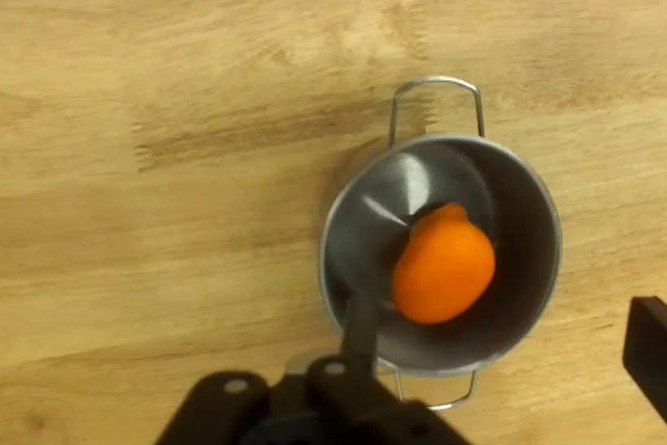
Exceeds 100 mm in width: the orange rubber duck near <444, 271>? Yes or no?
No
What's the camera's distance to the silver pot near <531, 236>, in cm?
25.7 cm
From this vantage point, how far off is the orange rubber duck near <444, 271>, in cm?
25.6 cm
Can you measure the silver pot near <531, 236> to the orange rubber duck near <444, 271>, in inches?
1.6 in
